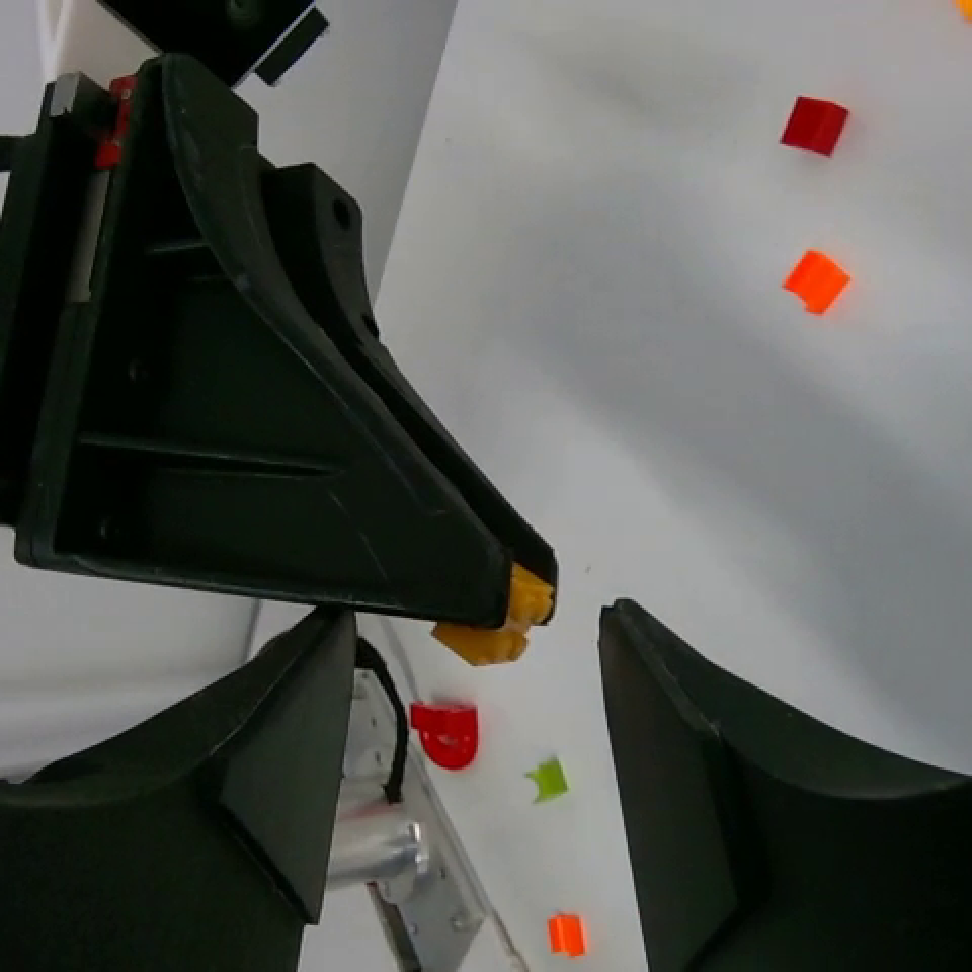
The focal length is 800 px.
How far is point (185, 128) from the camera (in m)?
0.146
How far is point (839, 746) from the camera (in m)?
0.078
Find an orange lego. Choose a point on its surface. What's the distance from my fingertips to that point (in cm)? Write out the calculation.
Where the fingertips would meet: at (477, 611), depth ≈ 14.9 cm
Orange lego: at (817, 282), depth ≈ 27.9 cm
Forward = object depth − fingertip depth = 27.9 − 14.9 = 13.0 cm
Right of the fingertips ≈ 11.7 cm
Down from the fingertips ≈ -9.7 cm
Distance = √(forward² + right² + down²) = √(13.0² + 11.7² + (-9.7)²) = 20.0 cm
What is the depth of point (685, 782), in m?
0.086
